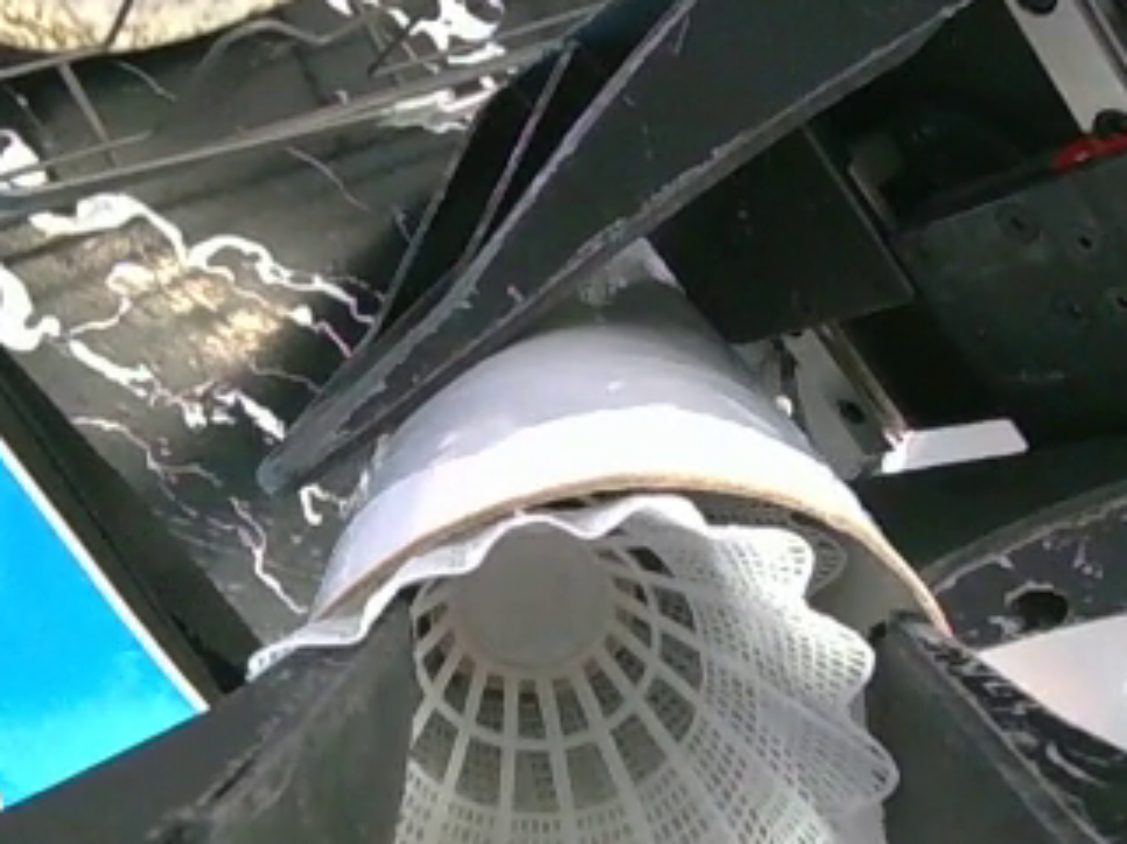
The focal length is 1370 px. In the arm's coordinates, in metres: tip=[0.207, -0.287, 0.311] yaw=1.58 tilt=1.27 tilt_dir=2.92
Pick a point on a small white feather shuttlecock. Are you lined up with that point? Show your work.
Small white feather shuttlecock: pixel (652, 779)
Going straight down, the gripper lands at: (635, 644)
Offset right in the picture ≈ 0.012 m
Offset up in the picture ≈ -0.013 m
Picture right, in the arm's axes = (cos(yaw), sin(yaw)) = (cos(1.58), sin(1.58)) = (-0.009, 1.000)
Picture up, in the arm's axes = (-sin(yaw), cos(yaw)) = (-1.000, -0.009)
Move = offset right × picture right + offset up × picture up = 0.012 × (-0.009, 1.000) + (-0.013) × (-1.000, -0.009) = (0.013, 0.012) m
Goal = tip + move = (0.207, -0.287) + (0.013, 0.012) = (0.220, -0.275) m
Distance to move = √(0.013² + 0.012²) = 0.018 m
Lined up (within 0.02 m)? 0.018 < 0.02, so yes
